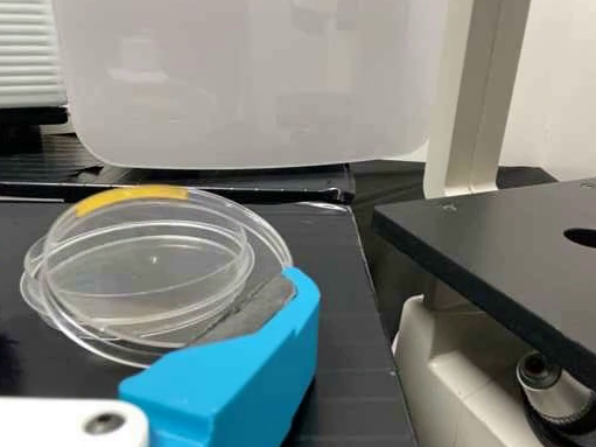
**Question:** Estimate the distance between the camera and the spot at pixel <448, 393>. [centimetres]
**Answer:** 27.1

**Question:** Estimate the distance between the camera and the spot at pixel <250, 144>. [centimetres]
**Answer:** 38.3

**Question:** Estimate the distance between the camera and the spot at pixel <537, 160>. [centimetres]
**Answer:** 101.2

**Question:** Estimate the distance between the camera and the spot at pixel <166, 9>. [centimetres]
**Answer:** 33.5

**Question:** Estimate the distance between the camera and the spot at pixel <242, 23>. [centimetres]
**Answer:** 34.7

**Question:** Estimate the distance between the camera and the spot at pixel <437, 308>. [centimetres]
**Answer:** 28.1

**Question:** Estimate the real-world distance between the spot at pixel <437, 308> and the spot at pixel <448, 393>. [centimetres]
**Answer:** 4.5

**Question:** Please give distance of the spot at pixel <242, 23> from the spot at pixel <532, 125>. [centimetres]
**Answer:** 84.1

